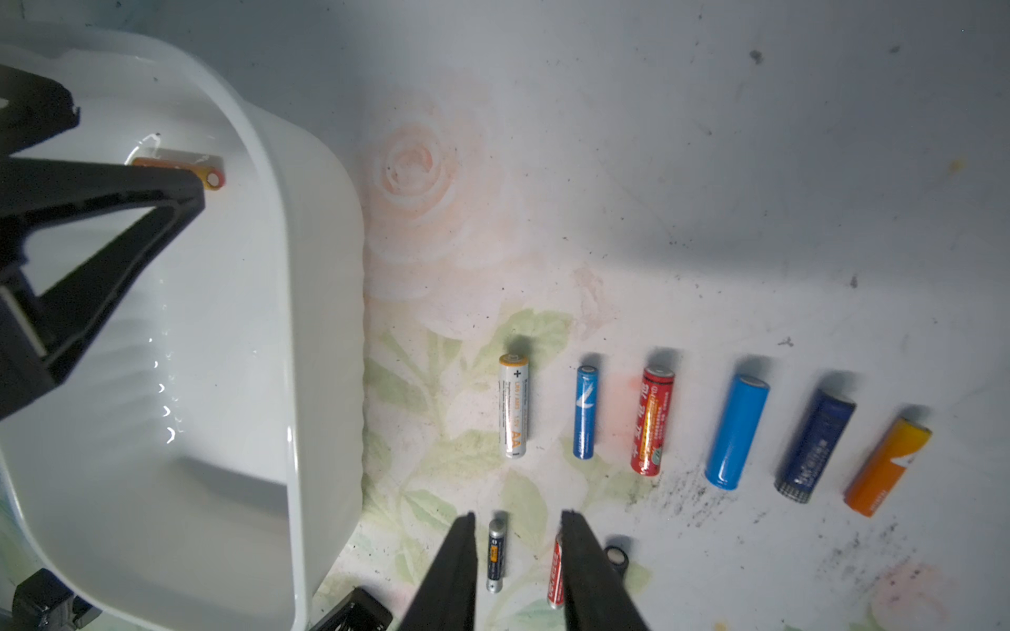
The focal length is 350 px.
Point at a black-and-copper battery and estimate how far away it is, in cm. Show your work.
Pixel: (496, 529)
Edge pixels: (494, 592), (498, 518)
Size in the image = √((498 - 494)² + (592 - 518)²) = 74 px
True size ≈ 4.6 cm
Depth = focal length · true size / size in the image = 350 · 4.6 / 74 = 21.8 cm
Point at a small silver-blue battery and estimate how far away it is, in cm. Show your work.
Pixel: (587, 373)
Edge pixels: (583, 459), (588, 365)
Size in the image = √((588 - 583)² + (459 - 365)²) = 94 px
True size ≈ 4.6 cm
Depth = focal length · true size / size in the image = 350 · 4.6 / 94 = 17.1 cm
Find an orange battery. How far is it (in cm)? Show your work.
Pixel: (881, 471)
Edge pixels: (854, 509), (916, 424)
Size in the image = √((916 - 854)² + (509 - 424)²) = 105 px
True size ≈ 4.3 cm
Depth = focal length · true size / size in the image = 350 · 4.3 / 105 = 14.3 cm
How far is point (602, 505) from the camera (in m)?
0.190
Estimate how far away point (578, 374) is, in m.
0.169
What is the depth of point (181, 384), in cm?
22.0
